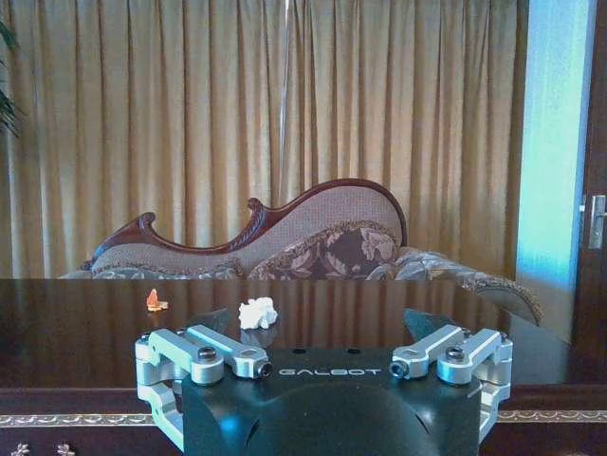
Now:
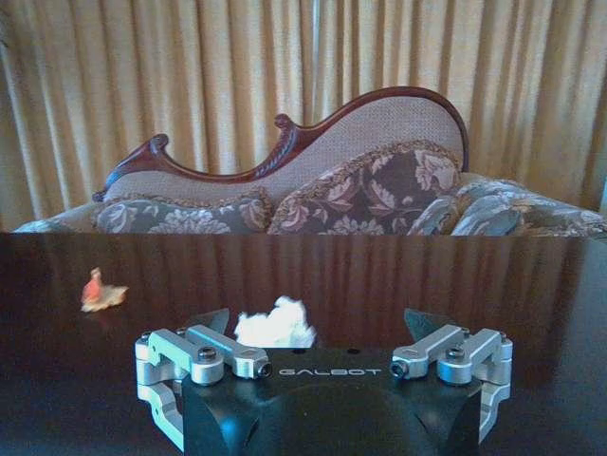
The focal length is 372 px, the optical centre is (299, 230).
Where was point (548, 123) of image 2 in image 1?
[472, 208]
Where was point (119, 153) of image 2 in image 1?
[103, 229]
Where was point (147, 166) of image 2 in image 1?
[134, 239]
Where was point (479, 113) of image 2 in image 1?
[416, 200]
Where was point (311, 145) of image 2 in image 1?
[277, 224]
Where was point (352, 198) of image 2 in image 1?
[311, 266]
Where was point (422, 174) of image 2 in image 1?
[367, 247]
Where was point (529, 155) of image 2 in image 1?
[460, 233]
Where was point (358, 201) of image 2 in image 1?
[316, 269]
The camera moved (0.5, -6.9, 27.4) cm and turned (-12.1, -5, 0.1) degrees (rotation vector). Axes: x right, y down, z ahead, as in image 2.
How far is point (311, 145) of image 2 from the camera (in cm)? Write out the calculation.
In image 1: (277, 224)
Lens distortion: small
With the camera's turn undone = (277, 224) rotated by (12.1, 5, -0.1) degrees = (309, 144)
Disparity in x = 309 - 311 = -2 px, too small to triangulate
Depth: about 161.0 cm
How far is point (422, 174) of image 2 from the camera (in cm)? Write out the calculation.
In image 1: (367, 247)
Lens distortion: small
With the camera's turn undone = (367, 247) rotated by (12.1, 5, -0.1) degrees = (402, 167)
Disparity in x = 402 - 422 = -20 px
Pixels from centre = 402 - 299 = 103 px
Depth = (focal length * move right - pixels from centre * move ahead) / disparity = (372 * 0.5 - 103 * 27.4) / (-20) = (186 - 2822.2) / (-20) = -2636.2 / (-20) = 131.8 cm
